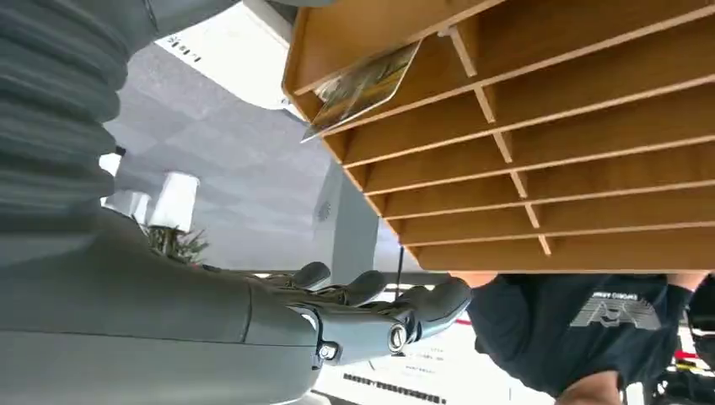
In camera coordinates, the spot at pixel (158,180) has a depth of 312.6 cm.
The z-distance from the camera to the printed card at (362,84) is 16.4 cm.
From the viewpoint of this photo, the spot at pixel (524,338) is 74.0 cm away.
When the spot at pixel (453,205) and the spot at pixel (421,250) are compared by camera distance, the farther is the spot at pixel (421,250).
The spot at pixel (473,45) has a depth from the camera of 15.5 cm.
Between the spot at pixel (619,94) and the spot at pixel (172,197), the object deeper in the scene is the spot at pixel (172,197).
